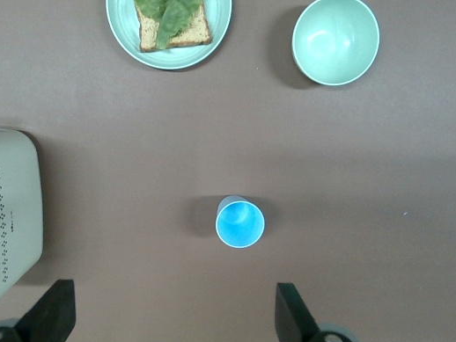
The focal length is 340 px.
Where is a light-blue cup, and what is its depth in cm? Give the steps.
Position in the image: (240, 221)
Edge pixels: (216, 221), (264, 221)
Size in the image = 264 - 216 = 48 px
Physical size ≈ 8.4 cm
Depth = focal length * physical size / size in the image = 340 * 8.4 / 48 = 59.5 cm
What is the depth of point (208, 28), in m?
0.55
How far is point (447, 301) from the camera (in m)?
0.66
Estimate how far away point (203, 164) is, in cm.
60.6
